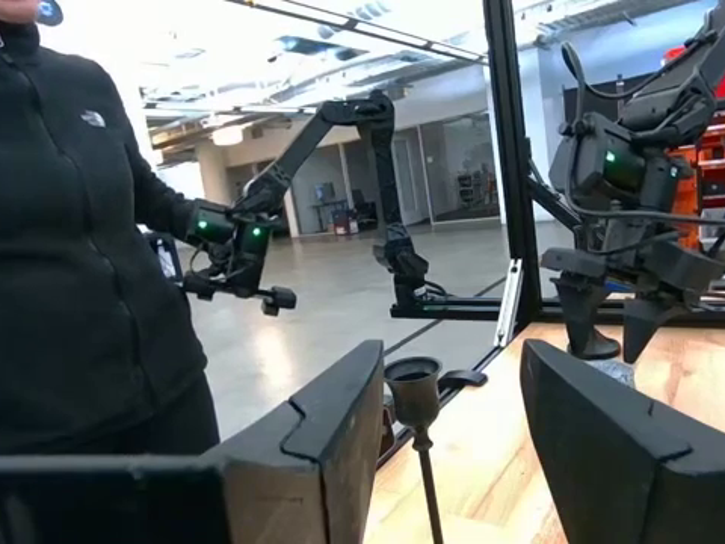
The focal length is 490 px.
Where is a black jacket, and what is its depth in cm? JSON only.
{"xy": [59, 348], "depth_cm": 45.7}
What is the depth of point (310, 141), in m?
0.795
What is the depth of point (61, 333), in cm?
45.9
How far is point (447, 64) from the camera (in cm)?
494.9
